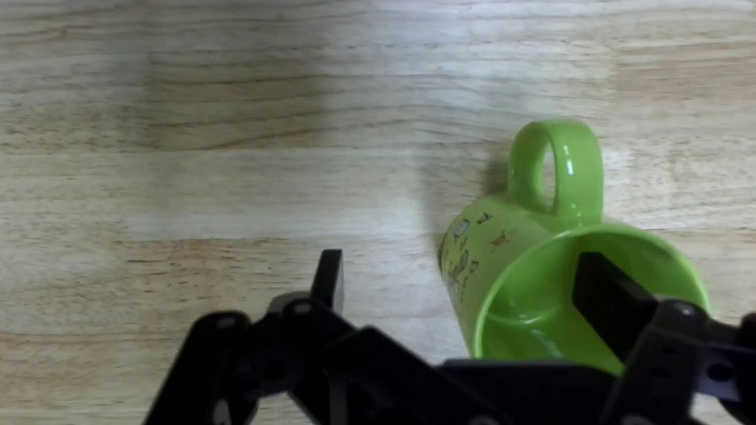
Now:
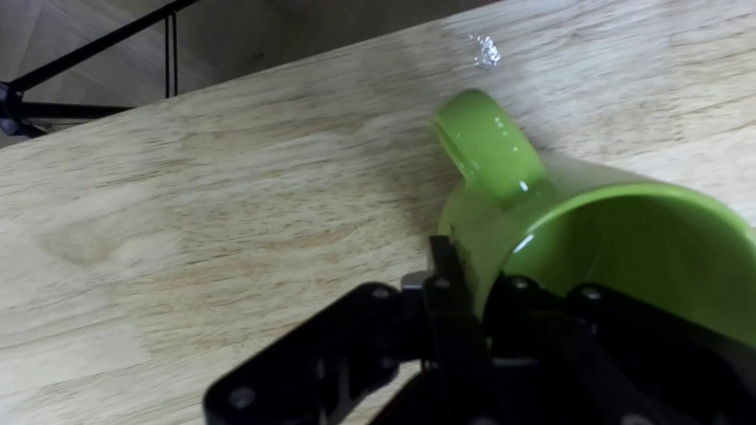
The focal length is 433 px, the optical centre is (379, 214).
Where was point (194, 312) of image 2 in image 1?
out of view
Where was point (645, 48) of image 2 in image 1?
[126, 57]
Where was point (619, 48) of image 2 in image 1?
[104, 52]
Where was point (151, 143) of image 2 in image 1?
out of view
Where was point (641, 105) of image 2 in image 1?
[123, 108]
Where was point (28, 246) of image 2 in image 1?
out of view
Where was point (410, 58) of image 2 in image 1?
out of view
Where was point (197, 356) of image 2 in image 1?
out of view
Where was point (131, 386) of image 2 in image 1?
out of view
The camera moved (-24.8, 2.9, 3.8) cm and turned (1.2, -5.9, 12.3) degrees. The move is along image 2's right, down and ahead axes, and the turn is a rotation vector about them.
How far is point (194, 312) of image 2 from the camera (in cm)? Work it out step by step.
Match in image 1: out of view, so can't triangulate
Estimated depth: about 24.8 cm
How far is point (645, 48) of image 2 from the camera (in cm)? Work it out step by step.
Match in image 1: (126, 57)
Lens distortion: small
Corrected for the turn = (126, 57) rotated by (-1.2, 5.9, -12.3) degrees = (159, 125)
Parallax in x = 159 - 645 = -486 px
Pixels from centre = 159 - 379 = -220 px
Depth = (focal length * move right - pixels from centre * move ahead) / parallax = (433 * (-24.8) - (-220) * 3.8) / (-486) = (-10738.4 - (-836)) / (-486) = -9902.4 / (-486) = 20.4 cm
